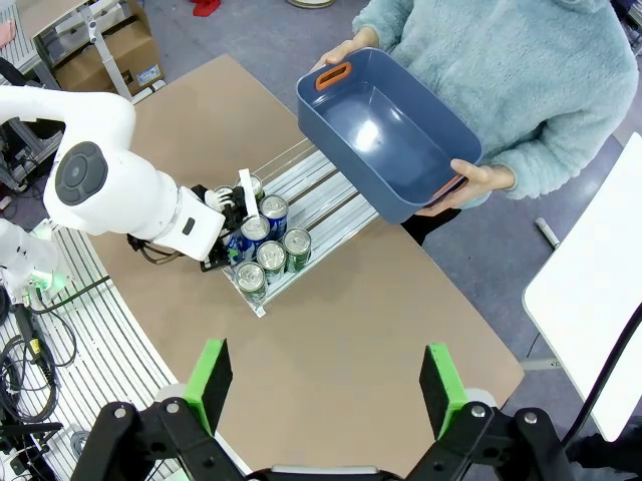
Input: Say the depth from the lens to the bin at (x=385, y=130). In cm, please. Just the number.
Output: 63.4
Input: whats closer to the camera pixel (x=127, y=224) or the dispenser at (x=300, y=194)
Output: pixel (x=127, y=224)
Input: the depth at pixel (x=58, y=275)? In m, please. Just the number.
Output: 0.824
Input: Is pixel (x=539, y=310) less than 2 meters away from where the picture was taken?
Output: yes
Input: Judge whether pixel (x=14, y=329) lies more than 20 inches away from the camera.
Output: yes
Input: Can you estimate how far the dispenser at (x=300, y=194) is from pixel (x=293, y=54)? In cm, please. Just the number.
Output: 165.5
